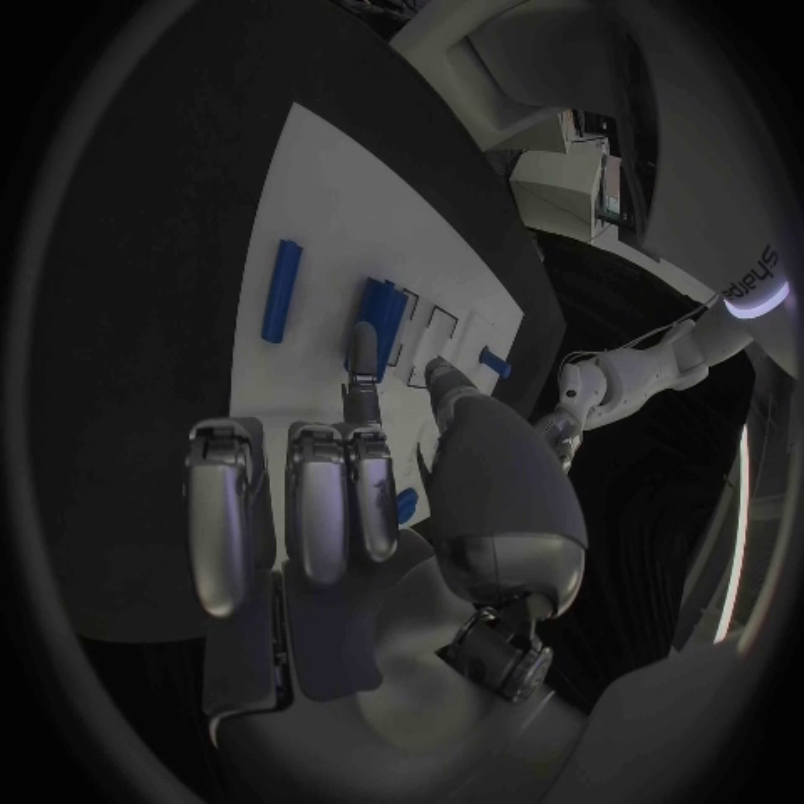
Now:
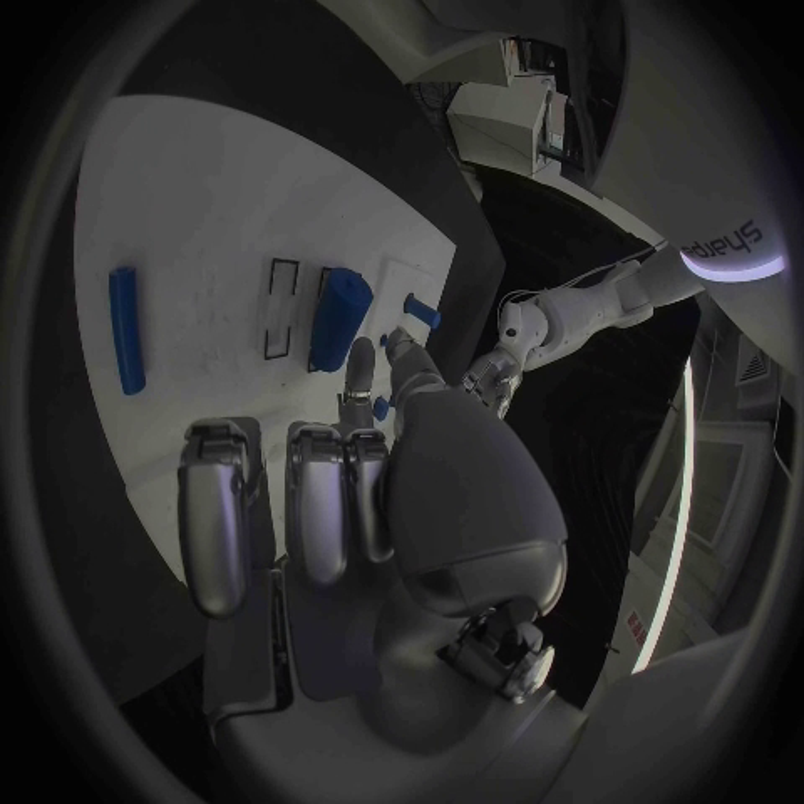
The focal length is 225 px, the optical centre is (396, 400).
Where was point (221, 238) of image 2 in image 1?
[351, 264]
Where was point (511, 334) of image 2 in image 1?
[571, 395]
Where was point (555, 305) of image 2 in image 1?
[614, 365]
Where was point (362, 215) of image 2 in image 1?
[454, 270]
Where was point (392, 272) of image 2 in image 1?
[473, 323]
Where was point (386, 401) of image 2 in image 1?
hidden
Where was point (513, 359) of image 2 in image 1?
[573, 419]
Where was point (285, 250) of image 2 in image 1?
[396, 287]
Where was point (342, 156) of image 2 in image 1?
[442, 219]
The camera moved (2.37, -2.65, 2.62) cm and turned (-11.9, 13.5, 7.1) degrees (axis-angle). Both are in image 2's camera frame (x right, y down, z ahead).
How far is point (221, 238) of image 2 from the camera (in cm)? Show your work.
Match in image 1: (351, 264)
Lens distortion: too large to triangulate
Depth by eye ~ 9.2 cm
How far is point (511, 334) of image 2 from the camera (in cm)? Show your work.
Match in image 1: (571, 395)
Lens distortion: too large to triangulate
Depth by eye ~ 37.7 cm
